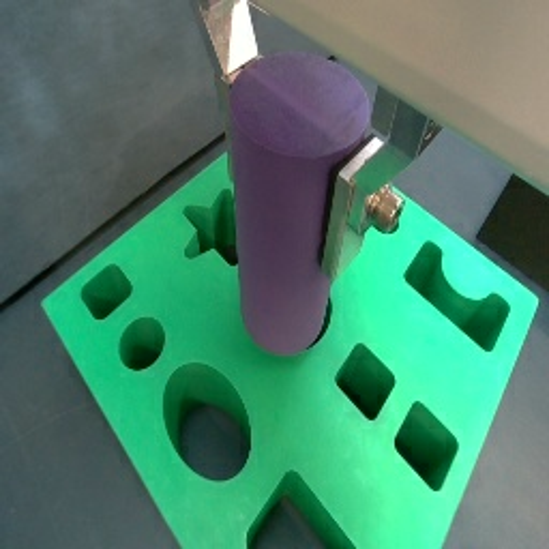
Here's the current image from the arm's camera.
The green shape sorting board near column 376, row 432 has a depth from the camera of 17.8cm.
